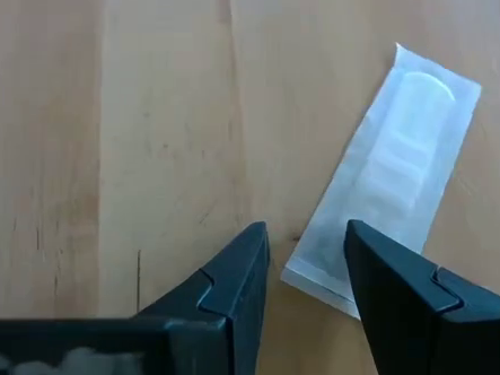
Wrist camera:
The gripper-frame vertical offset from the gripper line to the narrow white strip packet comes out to 2.0cm up.
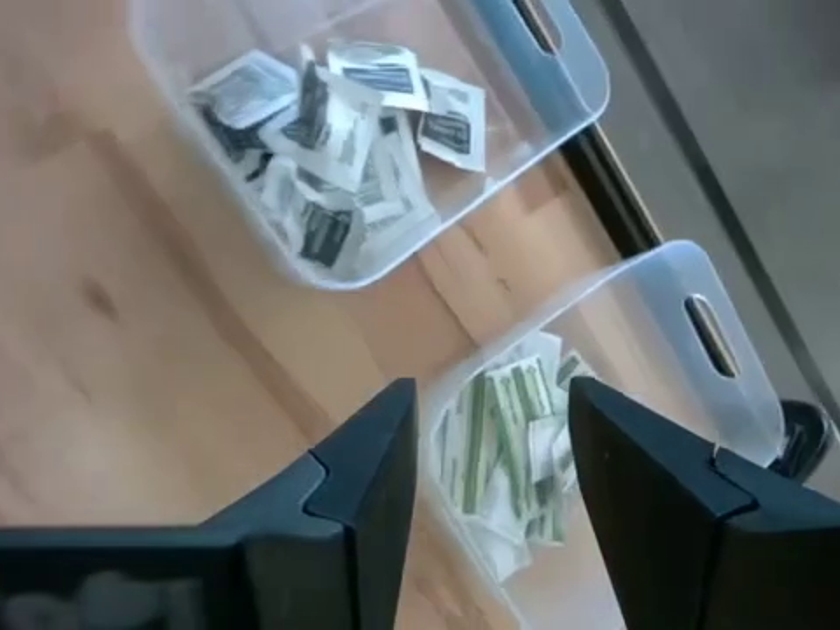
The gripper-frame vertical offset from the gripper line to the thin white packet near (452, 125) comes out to 4.1cm up.
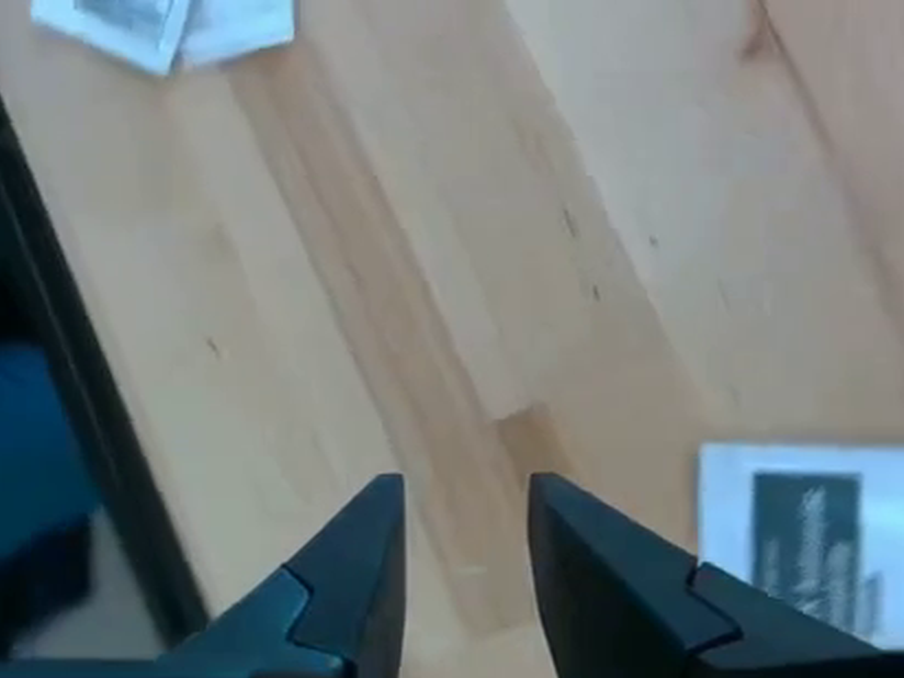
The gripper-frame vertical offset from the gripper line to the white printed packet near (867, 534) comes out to 2.2cm down.
